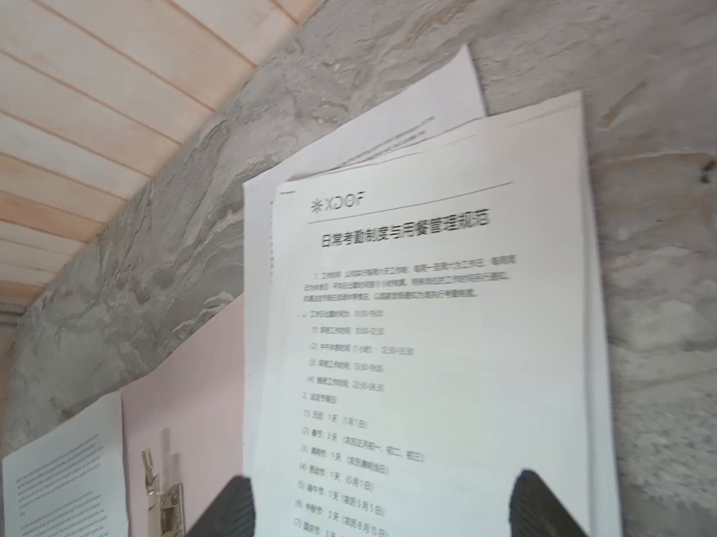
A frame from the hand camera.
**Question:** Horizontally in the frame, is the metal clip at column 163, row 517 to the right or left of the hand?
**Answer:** left

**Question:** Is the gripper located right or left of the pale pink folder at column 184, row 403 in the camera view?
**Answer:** right

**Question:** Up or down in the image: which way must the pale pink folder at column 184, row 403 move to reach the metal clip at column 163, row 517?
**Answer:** down

